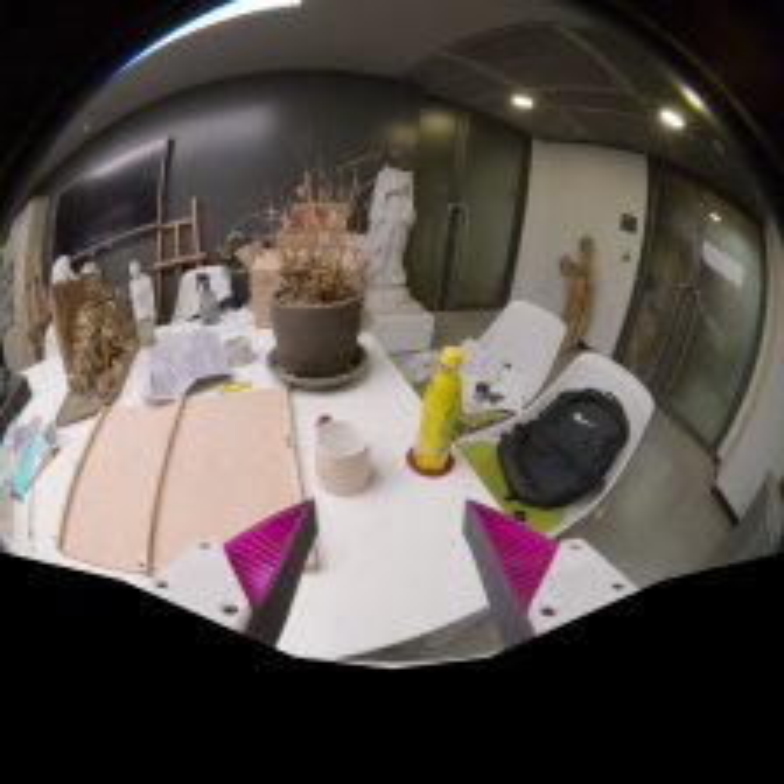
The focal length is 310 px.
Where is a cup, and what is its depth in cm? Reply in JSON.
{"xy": [344, 467], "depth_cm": 44.5}
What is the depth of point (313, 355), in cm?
69.1
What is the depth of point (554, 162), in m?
2.55
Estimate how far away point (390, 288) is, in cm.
248.8
